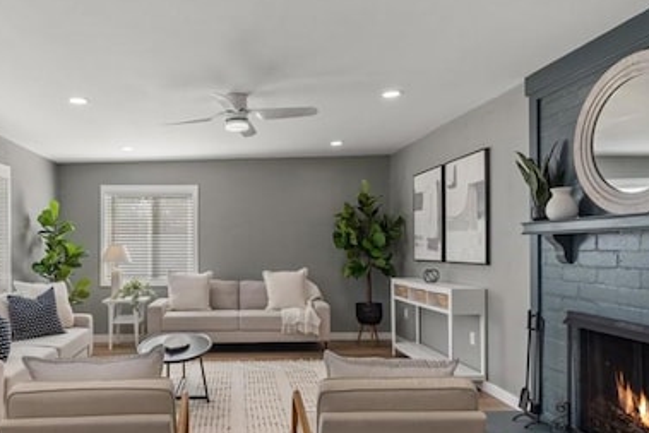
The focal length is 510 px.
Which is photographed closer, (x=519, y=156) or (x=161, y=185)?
(x=519, y=156)

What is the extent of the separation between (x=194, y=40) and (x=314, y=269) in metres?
4.76

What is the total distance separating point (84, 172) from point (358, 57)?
510 cm

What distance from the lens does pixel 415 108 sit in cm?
493

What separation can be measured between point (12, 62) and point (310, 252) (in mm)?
4848

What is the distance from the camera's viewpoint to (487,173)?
15.7 ft

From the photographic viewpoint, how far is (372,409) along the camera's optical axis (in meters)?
1.99

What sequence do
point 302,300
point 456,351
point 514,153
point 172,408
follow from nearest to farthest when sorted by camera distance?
point 172,408 < point 514,153 < point 456,351 < point 302,300

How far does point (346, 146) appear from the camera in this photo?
22.0 ft

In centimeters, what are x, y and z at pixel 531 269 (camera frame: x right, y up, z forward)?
(151, -41, 407)

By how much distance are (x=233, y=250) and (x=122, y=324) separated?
1.89m

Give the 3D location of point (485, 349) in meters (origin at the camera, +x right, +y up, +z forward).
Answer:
(1.40, -1.21, 4.78)

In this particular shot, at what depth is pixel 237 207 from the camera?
7259mm

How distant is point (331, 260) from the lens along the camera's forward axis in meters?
7.37

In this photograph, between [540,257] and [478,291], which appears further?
[478,291]

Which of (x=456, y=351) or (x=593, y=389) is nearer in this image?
(x=593, y=389)

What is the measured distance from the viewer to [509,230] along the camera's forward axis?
446cm

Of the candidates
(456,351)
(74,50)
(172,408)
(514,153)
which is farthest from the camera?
(456,351)

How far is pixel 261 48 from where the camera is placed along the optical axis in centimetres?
319

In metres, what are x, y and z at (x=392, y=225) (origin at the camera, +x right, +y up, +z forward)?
(0.86, -0.13, 6.98)

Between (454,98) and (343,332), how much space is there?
3.87 metres

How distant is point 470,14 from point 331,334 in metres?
5.14

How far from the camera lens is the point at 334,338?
283 inches
